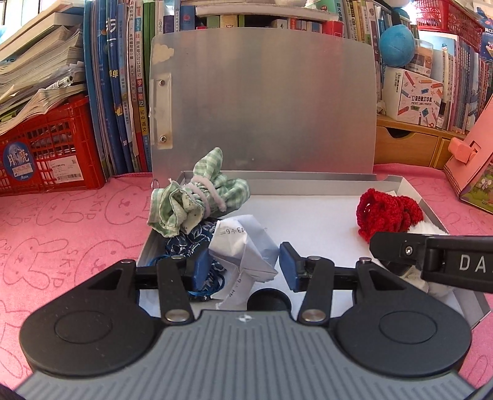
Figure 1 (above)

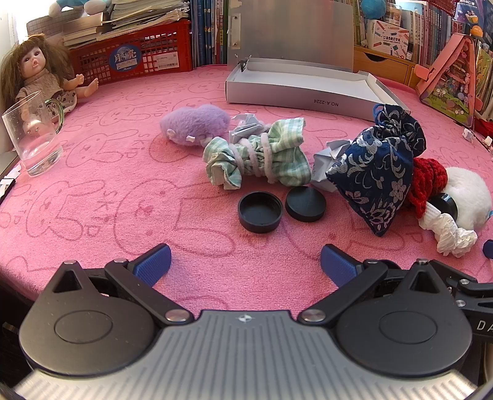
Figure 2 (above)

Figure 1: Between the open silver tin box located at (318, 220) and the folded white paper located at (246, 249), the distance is 138 millimeters.
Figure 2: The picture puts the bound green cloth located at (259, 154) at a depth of 179 millimeters.
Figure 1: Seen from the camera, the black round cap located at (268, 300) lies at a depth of 154 millimeters.
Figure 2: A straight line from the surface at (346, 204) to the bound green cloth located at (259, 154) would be 84 millimeters long.
